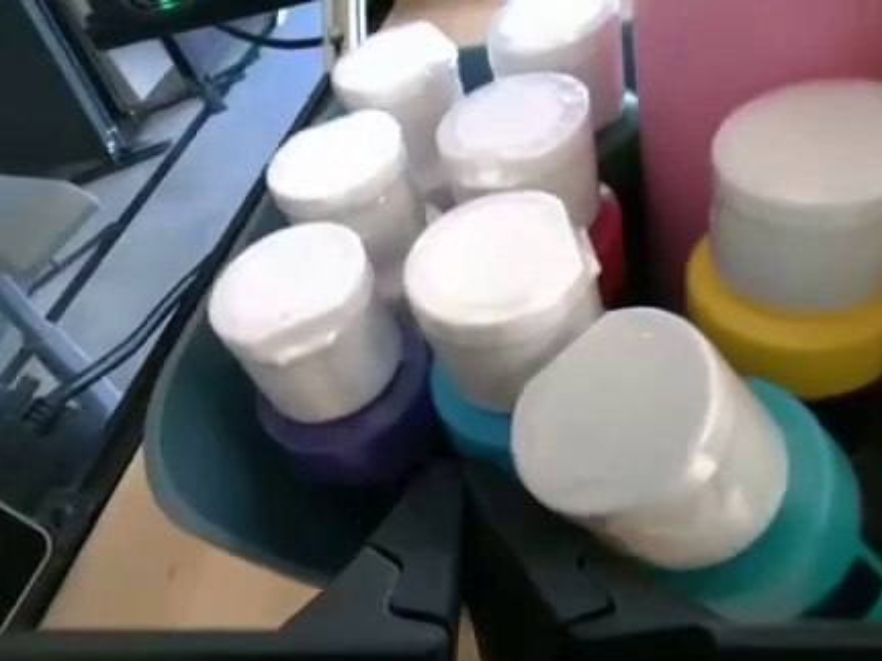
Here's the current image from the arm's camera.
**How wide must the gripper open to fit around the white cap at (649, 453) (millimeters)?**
30 mm.

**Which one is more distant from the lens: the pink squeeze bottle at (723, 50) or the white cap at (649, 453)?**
The pink squeeze bottle.

